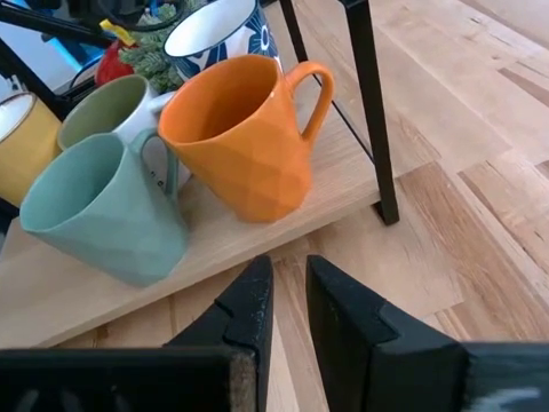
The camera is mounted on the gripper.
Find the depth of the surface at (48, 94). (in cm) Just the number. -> 66.5
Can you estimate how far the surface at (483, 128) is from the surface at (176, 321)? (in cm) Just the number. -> 31.1
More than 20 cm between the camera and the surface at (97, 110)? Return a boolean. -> True
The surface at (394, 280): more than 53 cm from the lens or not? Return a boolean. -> False
